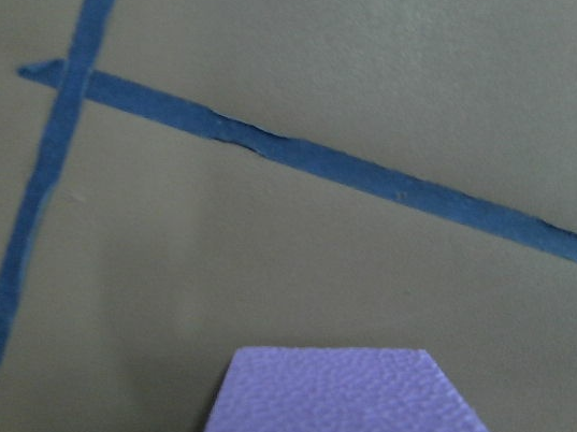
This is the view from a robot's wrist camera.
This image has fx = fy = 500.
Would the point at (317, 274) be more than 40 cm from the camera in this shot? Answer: No.
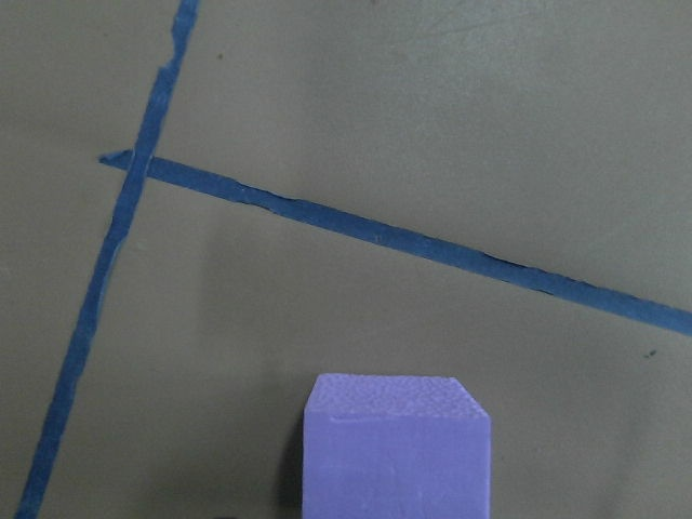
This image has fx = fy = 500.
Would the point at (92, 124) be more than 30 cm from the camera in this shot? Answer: No.
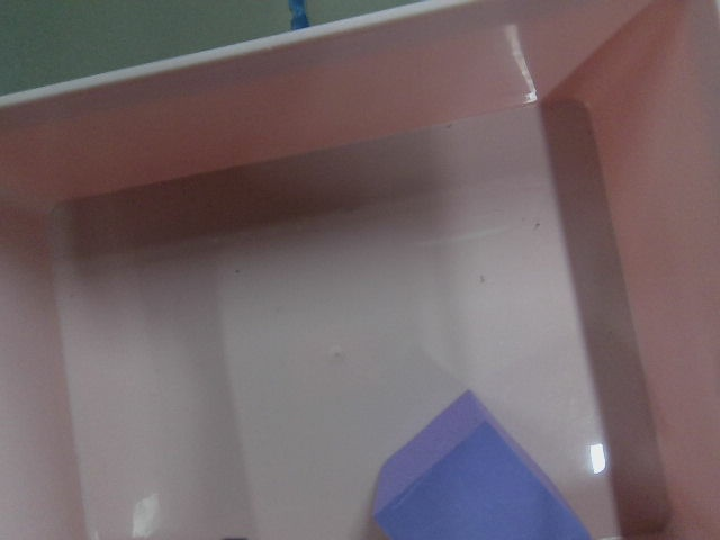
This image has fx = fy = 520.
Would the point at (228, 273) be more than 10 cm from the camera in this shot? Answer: Yes.
